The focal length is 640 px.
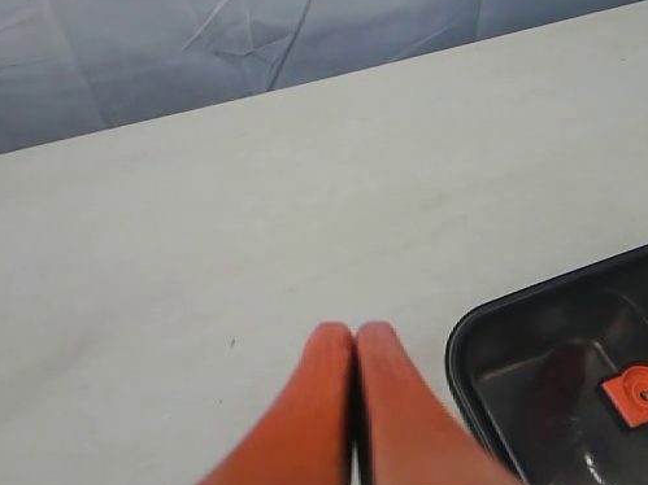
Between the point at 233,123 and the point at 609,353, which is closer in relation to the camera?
the point at 609,353

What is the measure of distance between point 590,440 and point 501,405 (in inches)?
2.09

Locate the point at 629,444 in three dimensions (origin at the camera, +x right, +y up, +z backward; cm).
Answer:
(18.1, -12.0, -38.5)

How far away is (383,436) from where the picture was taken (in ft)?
0.265

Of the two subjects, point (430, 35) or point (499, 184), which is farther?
point (430, 35)

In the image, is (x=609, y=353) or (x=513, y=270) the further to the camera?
(x=513, y=270)

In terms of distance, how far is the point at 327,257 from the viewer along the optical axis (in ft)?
1.566

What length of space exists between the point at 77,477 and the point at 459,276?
276 millimetres

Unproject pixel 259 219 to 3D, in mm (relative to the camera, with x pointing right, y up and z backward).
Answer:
(-51, 18, -502)

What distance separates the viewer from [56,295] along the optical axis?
18.43 inches

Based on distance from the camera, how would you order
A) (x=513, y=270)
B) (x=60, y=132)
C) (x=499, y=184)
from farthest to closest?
(x=60, y=132) > (x=499, y=184) > (x=513, y=270)

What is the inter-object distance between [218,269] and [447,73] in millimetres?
295

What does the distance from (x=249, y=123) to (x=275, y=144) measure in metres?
0.036

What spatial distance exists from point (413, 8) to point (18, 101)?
1.298ft

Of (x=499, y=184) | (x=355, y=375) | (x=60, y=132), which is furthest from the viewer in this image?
(x=60, y=132)

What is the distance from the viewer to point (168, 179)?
1.742 ft

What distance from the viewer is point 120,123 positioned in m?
0.649

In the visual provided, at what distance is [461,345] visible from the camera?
1.175 feet

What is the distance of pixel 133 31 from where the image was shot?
0.577 metres

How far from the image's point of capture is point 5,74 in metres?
0.580

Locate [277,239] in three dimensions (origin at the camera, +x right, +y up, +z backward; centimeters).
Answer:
(-3.6, 0.3, -48.9)

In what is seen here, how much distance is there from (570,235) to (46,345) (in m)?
0.382

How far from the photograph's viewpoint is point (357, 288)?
0.460 meters
